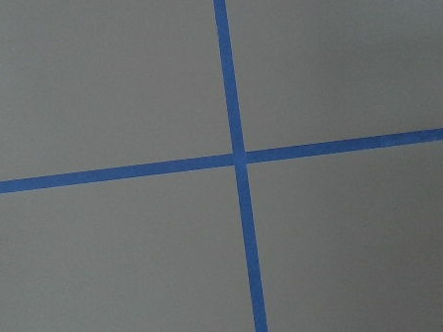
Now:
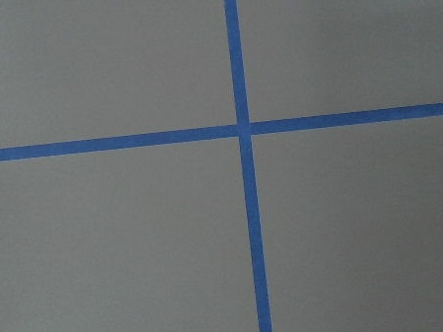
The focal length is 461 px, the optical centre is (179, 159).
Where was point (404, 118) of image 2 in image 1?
[396, 145]
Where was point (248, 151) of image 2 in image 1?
[244, 179]
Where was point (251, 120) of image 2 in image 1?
[246, 149]
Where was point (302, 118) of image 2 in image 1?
[296, 146]
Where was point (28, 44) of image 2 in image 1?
[29, 79]
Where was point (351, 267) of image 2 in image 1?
[348, 292]
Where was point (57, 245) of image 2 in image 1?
[59, 274]
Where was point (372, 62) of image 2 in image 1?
[363, 91]
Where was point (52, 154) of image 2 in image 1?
[53, 185]
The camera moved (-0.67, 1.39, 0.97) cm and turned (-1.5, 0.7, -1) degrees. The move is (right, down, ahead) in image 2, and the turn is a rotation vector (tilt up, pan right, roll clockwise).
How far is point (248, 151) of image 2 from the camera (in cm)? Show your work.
Match in image 1: (244, 179)
Lens distortion: small
Without the rotation = (244, 179) rotated by (1.5, -0.7, 1) degrees = (238, 168)
Shift in y = 168 - 151 = 17 px
Pixels from centre = 168 - 159 = 9 px
Depth = (focal length * move down - pixels from centre * move ahead) / shift = (461 * 1.39 - 9 * 0.97) / 17 = (640.79 - 8.73) / 17 = 632.06 / 17 = 37.2 cm
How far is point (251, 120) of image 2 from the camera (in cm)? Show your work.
Match in image 1: (246, 149)
Lens distortion: small
Without the rotation = (246, 149) rotated by (1.5, -0.7, 1) degrees = (241, 138)
Shift in y = 138 - 120 = 18 px
Pixels from centre = 138 - 159 = -21 px
Depth = (focal length * move down - pixels from centre * move ahead) / shift = (461 * 1.39 - (-21) * 0.97) / 18 = (640.79 - (-20.37)) / 18 = 661.16 / 18 = 36.7 cm
